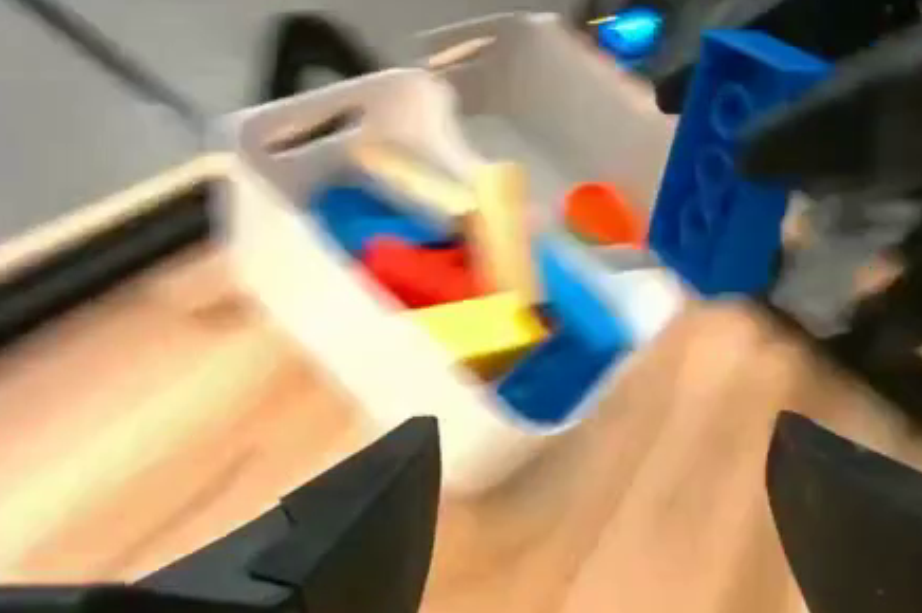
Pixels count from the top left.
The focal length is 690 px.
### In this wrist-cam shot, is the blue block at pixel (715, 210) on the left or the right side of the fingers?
Right

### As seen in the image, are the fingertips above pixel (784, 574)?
Yes

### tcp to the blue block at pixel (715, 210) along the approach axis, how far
3.0 inches

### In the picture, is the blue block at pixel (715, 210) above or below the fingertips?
Above

